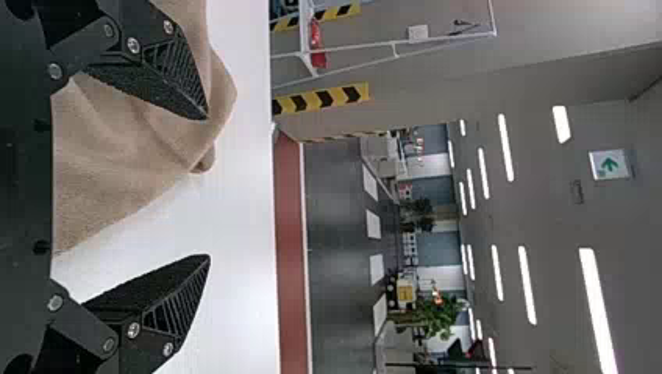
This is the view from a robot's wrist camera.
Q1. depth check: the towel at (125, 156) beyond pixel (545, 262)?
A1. nope

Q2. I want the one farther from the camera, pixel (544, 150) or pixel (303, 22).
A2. pixel (544, 150)

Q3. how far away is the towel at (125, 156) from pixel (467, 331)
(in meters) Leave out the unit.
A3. 15.17

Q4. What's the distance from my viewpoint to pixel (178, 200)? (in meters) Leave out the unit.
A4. 0.39

